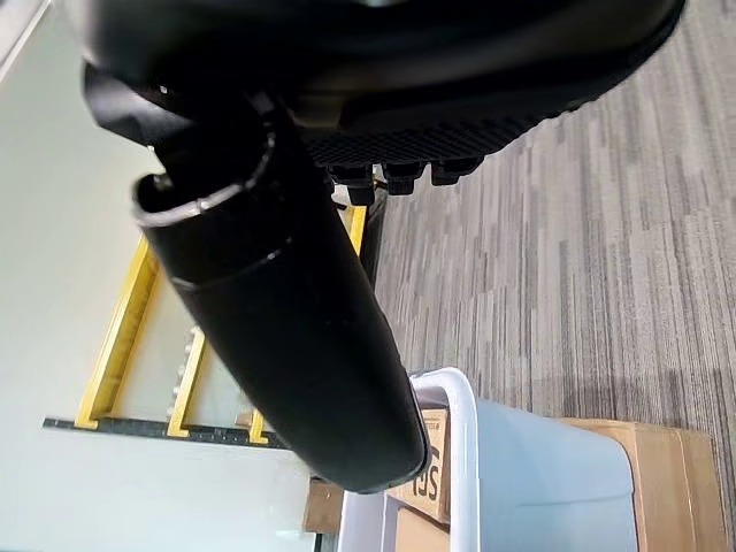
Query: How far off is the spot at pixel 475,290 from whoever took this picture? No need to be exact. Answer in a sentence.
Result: The spot at pixel 475,290 sits about 47 inches away.
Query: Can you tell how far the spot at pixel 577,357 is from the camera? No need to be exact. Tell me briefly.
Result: 30 inches or so.
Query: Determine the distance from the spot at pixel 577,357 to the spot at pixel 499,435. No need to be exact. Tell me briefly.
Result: roughly 21 inches
